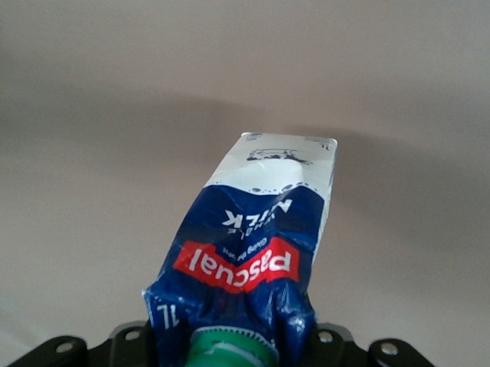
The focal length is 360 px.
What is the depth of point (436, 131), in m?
0.381
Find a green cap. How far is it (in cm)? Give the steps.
Position in the image: (231, 361)
Endpoints: (187, 361), (277, 361)
Apparent size = 277 − 187 = 90 px
Real size ≈ 2.7 cm
Depth = focal length × real size / apparent size = 360 × 2.7 / 90 = 10.8 cm
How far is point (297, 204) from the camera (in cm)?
14.3
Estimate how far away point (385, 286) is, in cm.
48.4
